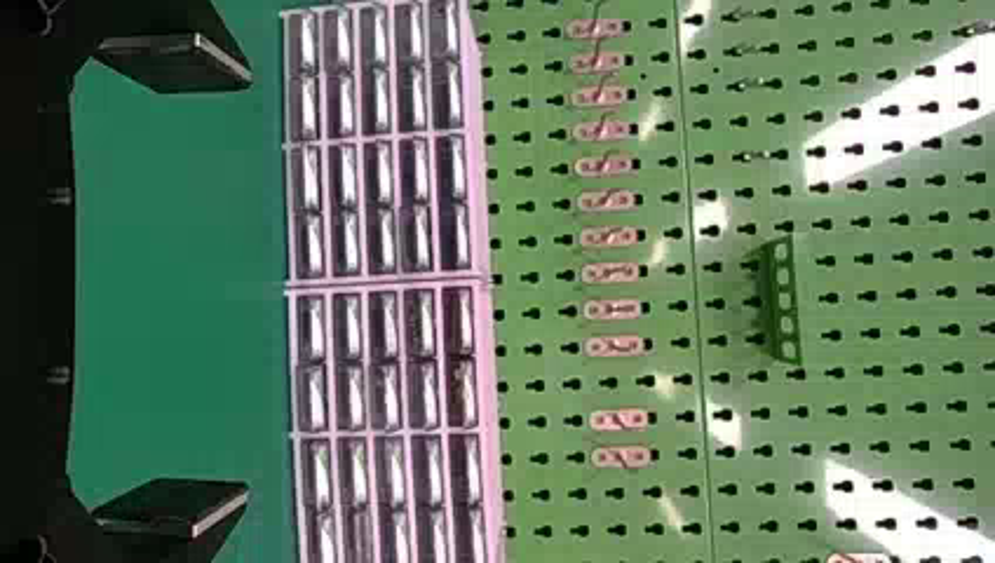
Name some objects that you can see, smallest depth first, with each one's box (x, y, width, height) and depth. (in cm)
- green tool holder: [758, 237, 45, 129], 64.2 cm
- green metal pegboard: [476, 0, 519, 563], 67.0 cm

